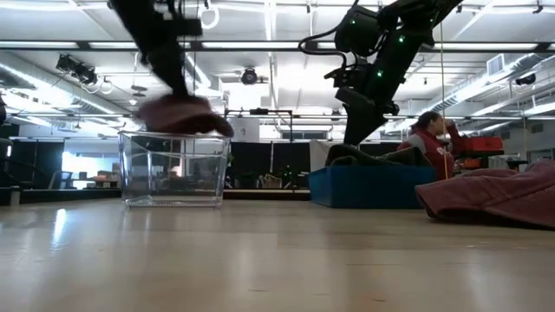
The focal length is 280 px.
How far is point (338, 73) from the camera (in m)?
0.49
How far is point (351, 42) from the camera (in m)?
0.48
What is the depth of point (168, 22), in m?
0.44
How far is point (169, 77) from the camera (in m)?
0.47
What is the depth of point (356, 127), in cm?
49.4
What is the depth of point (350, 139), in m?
0.51
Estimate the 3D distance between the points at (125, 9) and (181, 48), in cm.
10.8
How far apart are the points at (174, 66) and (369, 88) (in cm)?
32.8
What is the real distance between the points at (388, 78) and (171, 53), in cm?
33.7
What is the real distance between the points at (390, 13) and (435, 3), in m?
0.07
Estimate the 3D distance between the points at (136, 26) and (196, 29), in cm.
8.8
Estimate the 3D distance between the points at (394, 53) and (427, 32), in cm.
5.6
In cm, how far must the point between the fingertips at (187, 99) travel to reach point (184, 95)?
1.2
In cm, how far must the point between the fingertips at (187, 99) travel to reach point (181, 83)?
3.3
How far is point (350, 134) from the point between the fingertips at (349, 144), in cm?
3.5
